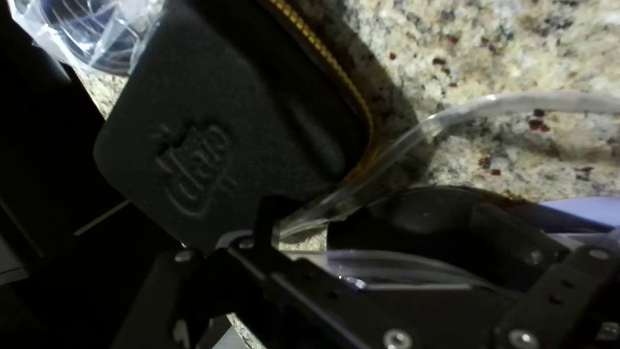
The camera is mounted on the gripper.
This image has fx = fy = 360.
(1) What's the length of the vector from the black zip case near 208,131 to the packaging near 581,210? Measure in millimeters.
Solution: In the real scene, the black zip case near 208,131 and the packaging near 581,210 are separated by 167 millimeters, point to point.
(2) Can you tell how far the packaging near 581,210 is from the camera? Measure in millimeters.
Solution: The camera sees the packaging near 581,210 at a depth of 157 millimeters.
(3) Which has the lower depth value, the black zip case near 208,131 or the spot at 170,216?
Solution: Between the black zip case near 208,131 and the spot at 170,216, the one more in the foreground is the black zip case near 208,131.
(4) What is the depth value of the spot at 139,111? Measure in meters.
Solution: Relative to the camera, the spot at 139,111 sits at a depth of 0.165 meters.
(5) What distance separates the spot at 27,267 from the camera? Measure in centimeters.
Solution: The spot at 27,267 has a depth from the camera of 81.5 centimeters.
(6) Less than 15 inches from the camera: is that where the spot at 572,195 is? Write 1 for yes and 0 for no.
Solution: 1
